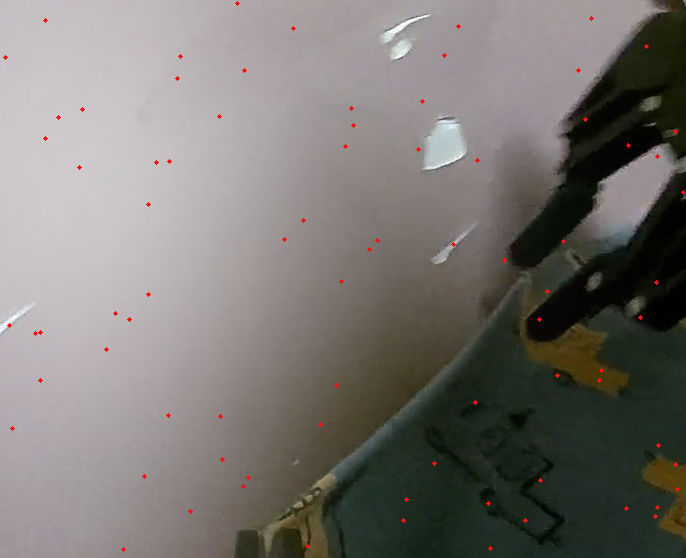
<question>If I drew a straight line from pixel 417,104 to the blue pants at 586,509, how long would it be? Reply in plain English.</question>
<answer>About 225 millimeters.</answer>
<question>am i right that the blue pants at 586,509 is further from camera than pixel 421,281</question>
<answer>no</answer>
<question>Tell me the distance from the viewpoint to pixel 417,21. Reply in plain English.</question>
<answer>Around 355 millimeters.</answer>
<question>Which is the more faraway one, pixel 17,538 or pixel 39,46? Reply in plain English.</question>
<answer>That would be pixel 17,538.</answer>
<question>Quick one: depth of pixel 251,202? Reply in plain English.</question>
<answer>Looks like 331 millimeters.</answer>
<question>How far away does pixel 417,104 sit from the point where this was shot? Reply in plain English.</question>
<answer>Close to 368 millimeters.</answer>
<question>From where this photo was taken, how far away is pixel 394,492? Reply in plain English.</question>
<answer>Its depth is about 284 millimeters.</answer>
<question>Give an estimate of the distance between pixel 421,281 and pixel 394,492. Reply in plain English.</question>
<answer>Roughly 147 millimeters.</answer>
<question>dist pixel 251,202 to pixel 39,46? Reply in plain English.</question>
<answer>Around 124 millimeters, point to point.</answer>
